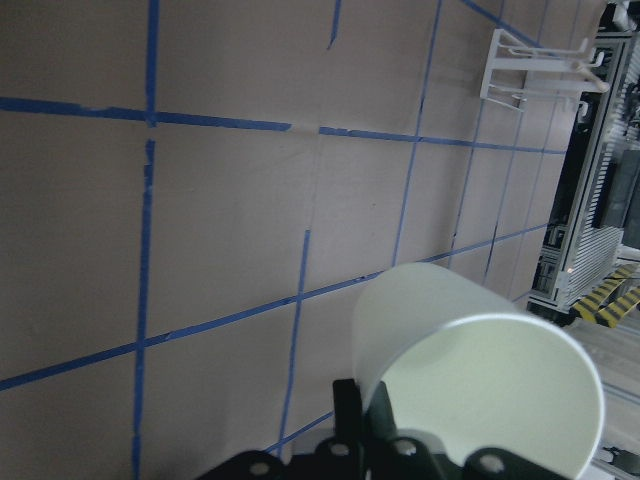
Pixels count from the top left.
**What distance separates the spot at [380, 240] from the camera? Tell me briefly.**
The spot at [380, 240] lies at roughly 79.8cm from the camera.

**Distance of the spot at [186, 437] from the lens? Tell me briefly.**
From the lens, the spot at [186, 437] is about 57.7cm away.

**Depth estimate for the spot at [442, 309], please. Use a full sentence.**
The z-distance from the camera to the spot at [442, 309] is 14.3cm.

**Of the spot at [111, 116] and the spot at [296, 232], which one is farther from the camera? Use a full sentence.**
From the camera's viewpoint, the farther of the spot at [296, 232] and the spot at [111, 116] is the spot at [296, 232].

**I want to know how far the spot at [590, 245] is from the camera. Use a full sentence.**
Along the camera's viewing axis, the spot at [590, 245] is 218.6cm out.

